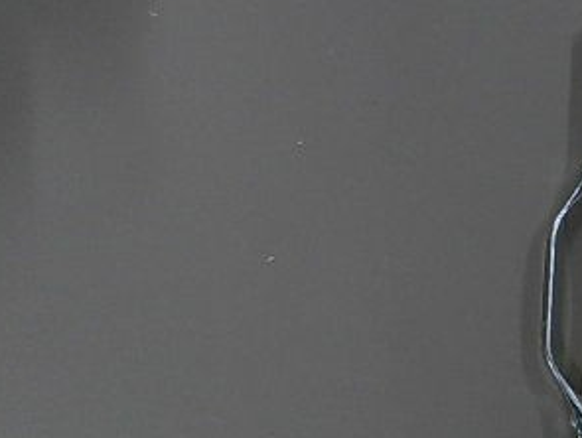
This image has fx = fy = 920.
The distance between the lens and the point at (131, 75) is 0.38 m.
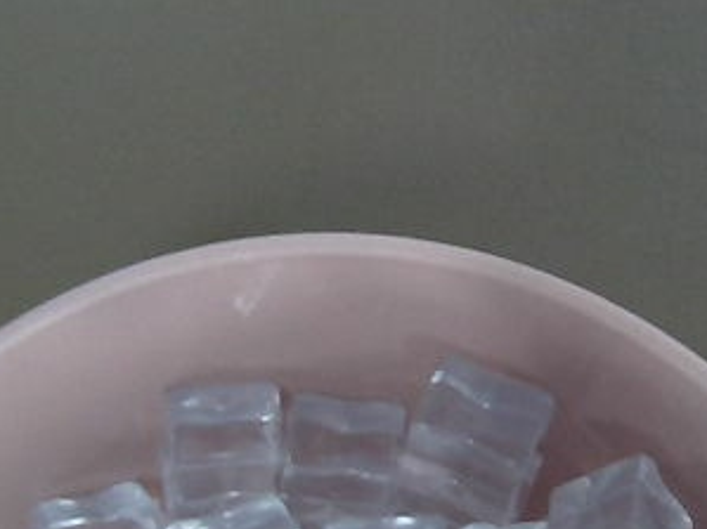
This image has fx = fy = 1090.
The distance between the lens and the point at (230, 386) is 0.22 m.
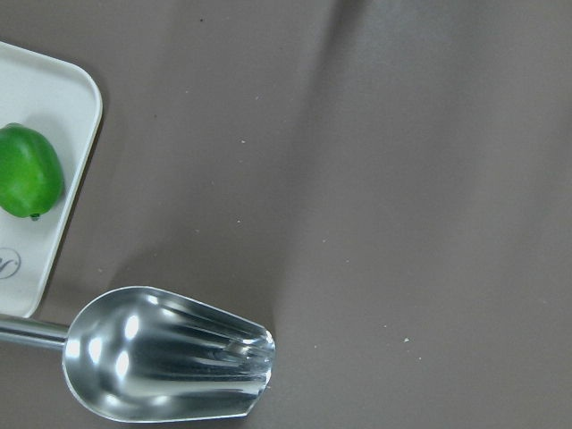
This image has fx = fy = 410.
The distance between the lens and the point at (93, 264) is 0.33 m.
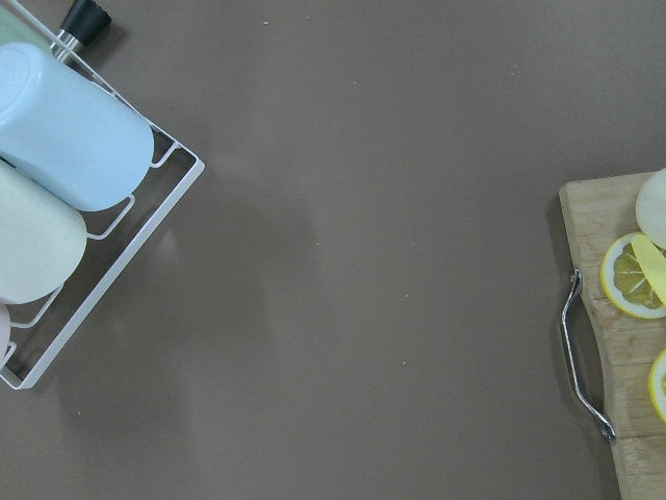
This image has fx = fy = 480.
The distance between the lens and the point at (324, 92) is 0.40 m.
